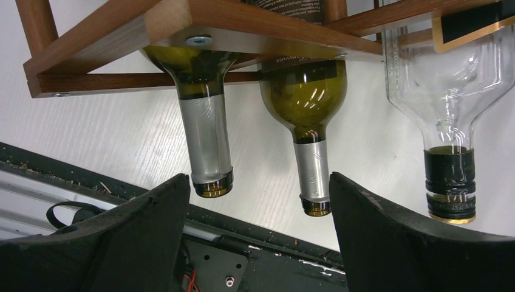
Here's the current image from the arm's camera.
1. Express the location of the label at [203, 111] relative to the camera as a 3D vector in cm, with the axes being x right, y down, z forward.
(-3.6, -2.2, 16.0)
2. from the fingertips to the bottle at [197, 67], what's the x, y, z offset in cm? axes are x right, y down, z forward.
(-3.3, -6.2, -0.5)
